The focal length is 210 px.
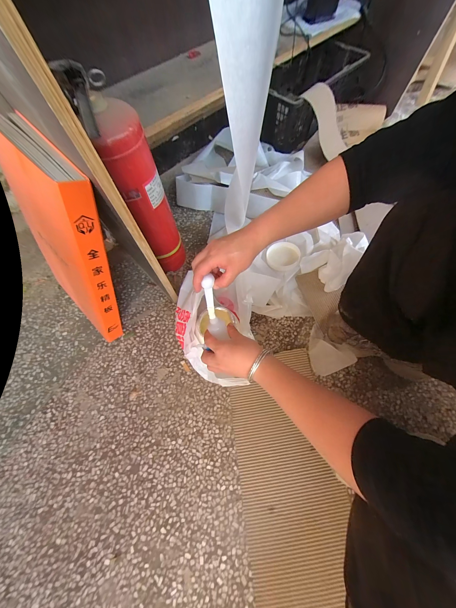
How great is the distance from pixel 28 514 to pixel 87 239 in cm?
61.0

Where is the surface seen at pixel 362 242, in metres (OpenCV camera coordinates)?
(0.363, -0.167, 0.566)

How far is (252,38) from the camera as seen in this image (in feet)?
0.773

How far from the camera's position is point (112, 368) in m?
0.571

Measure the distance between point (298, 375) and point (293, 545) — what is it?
39.4 centimetres

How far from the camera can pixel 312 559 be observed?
0.411 metres

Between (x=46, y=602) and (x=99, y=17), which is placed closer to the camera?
(x=46, y=602)

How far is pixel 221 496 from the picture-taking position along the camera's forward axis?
459 mm

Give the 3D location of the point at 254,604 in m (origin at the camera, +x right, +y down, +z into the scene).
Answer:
(0.050, 0.566, 0.395)

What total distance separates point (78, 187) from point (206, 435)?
550mm

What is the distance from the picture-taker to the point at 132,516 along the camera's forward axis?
1.480 ft

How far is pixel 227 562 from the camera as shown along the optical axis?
418 millimetres

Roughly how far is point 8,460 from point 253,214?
0.956 m

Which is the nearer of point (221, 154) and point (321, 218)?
point (321, 218)

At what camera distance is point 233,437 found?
1.647ft

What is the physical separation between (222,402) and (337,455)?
344 millimetres

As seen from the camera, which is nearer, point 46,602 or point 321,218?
point 321,218

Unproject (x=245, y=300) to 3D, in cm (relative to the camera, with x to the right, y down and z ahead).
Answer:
(4.5, -0.9, 52.3)

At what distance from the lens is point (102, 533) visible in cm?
44.2

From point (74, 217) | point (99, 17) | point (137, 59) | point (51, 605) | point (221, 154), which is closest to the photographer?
point (74, 217)

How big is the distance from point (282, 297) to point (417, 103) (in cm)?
131.6

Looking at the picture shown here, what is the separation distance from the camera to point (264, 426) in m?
0.509

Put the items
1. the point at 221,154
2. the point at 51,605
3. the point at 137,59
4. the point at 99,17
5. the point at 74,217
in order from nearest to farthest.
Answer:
the point at 74,217, the point at 51,605, the point at 99,17, the point at 137,59, the point at 221,154
